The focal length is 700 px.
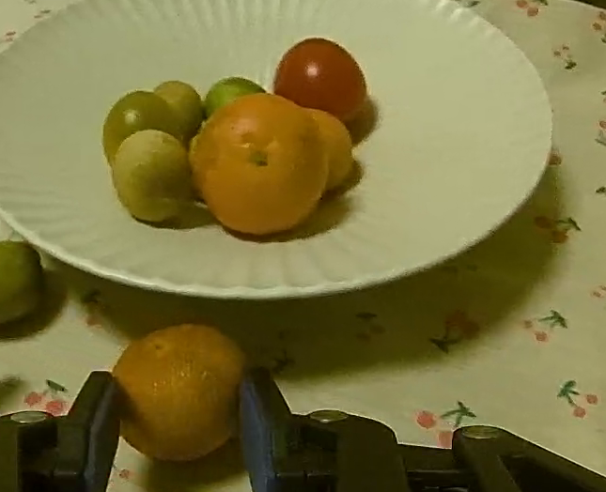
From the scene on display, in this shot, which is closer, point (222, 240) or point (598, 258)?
point (222, 240)

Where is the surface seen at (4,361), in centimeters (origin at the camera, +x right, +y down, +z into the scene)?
(-9.1, 3.6, 20.0)

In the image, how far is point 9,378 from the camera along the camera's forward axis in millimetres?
196

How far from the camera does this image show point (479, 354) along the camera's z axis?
0.686ft

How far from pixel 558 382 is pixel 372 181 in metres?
0.095

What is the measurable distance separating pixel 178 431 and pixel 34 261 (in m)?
0.101

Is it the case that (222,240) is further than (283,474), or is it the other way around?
(222,240)

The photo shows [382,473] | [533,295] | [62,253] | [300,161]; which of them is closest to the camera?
[382,473]

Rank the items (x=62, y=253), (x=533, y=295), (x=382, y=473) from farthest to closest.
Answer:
(x=533, y=295), (x=62, y=253), (x=382, y=473)

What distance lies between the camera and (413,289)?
227mm

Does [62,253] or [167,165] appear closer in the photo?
[62,253]

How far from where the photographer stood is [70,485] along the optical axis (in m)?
0.089

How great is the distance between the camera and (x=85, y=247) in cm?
18.5

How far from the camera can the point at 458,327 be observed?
0.709 ft

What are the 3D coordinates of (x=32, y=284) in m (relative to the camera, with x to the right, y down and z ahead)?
(-0.084, 0.012, 0.207)

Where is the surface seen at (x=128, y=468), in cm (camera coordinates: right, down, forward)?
(-4.5, 6.0, 17.8)

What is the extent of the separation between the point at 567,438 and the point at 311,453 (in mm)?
118

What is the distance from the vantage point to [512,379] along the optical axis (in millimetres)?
202

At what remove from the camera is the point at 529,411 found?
0.194 metres

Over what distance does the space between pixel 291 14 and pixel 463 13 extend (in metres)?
0.080

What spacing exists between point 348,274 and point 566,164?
0.479 ft

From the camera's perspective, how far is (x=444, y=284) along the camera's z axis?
0.228 m

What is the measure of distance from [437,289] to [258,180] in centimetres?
7.2
